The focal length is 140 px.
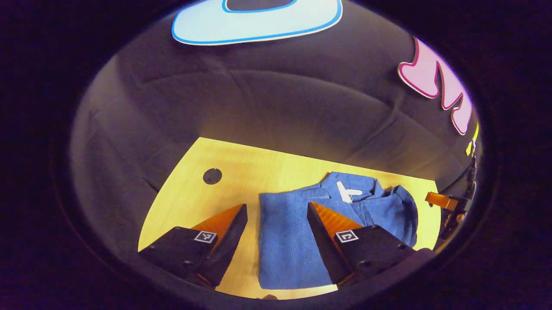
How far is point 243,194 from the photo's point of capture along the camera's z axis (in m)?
0.312

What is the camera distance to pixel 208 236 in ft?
0.229

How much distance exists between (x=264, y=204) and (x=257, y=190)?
4.3cm

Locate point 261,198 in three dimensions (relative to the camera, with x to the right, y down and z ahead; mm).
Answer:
(-33, 106, 308)

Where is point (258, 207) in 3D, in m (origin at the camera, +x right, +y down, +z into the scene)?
(-0.041, 0.127, 0.296)

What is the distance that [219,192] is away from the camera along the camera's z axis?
12.24 inches

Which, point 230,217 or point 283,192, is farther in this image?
point 283,192

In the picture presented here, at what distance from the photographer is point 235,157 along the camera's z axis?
380 millimetres

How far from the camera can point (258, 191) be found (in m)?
0.322

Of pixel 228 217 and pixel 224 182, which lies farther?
pixel 224 182

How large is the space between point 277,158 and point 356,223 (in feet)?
1.028

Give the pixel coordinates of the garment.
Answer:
[297,232]

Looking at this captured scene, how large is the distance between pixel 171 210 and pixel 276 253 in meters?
0.283

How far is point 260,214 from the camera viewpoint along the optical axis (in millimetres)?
284

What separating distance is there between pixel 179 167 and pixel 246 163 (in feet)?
0.696

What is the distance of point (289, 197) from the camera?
31.5 cm

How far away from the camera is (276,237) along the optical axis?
0.248 m

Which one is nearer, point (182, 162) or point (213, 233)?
point (213, 233)
